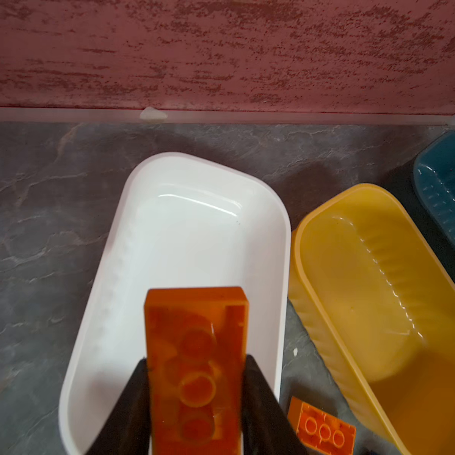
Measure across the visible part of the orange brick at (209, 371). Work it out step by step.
Physical span ≈ 2.9 cm
Opposite edges: (148, 371), (243, 371)
Span in pixels = 243 - 148 = 95 px
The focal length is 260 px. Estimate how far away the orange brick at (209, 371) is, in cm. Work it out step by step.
Distance from the camera = focal length × physical span / span in pixels = 260 × 2.9 / 95 = 7.9 cm
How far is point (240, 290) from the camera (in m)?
0.082
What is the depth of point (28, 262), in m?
0.252
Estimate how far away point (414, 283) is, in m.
0.310
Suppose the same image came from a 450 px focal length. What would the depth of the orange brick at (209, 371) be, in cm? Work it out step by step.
Distance from the camera = focal length × physical span / span in pixels = 450 × 2.9 / 95 = 13.7 cm
